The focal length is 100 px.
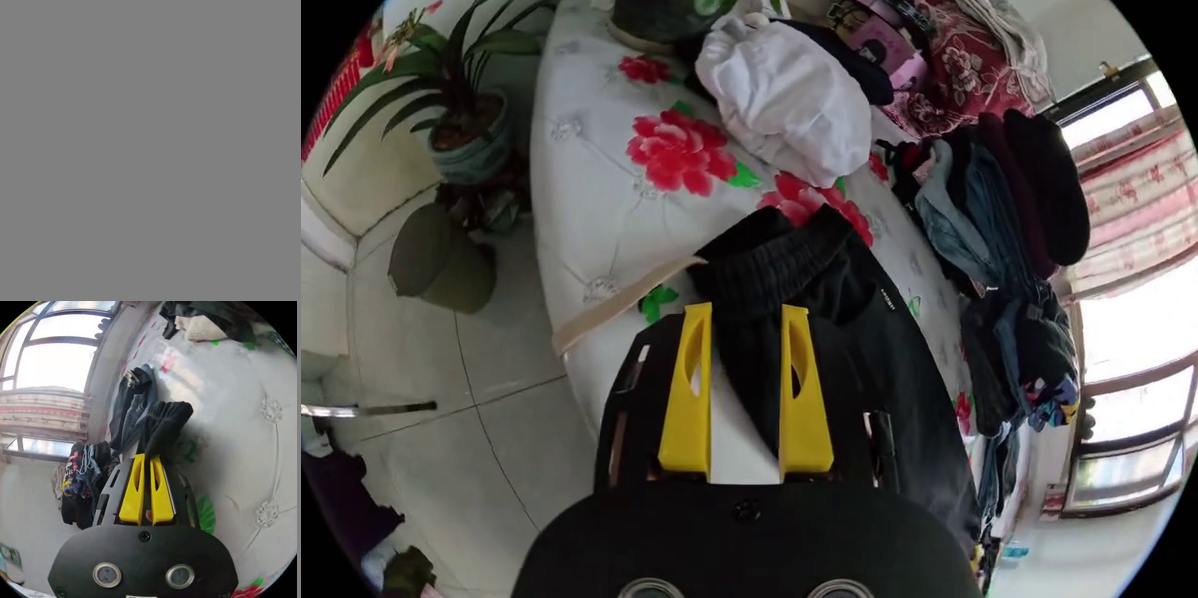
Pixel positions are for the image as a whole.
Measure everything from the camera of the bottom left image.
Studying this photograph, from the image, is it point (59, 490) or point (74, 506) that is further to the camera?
point (59, 490)

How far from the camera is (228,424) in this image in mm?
120

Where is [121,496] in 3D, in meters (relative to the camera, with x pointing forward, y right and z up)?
(0.068, -0.020, -0.034)

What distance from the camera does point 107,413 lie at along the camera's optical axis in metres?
1.237

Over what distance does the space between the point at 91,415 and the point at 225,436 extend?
1.539m

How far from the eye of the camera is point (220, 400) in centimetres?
13.1

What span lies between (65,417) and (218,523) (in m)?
1.700

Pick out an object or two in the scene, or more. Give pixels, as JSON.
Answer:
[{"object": "window", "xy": [56, 357]}]

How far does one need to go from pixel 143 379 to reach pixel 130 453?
0.885 ft

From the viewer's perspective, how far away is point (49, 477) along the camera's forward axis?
1.229 meters

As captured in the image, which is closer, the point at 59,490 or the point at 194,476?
the point at 194,476

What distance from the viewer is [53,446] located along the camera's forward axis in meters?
1.286

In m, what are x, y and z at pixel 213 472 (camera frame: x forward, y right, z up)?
(0.131, 0.095, -0.031)

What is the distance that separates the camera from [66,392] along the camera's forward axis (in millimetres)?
949

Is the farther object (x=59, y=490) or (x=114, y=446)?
(x=59, y=490)

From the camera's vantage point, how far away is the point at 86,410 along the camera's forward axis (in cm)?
120.9

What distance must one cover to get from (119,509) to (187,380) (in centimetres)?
25.3

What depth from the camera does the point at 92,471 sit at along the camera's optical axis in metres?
0.431
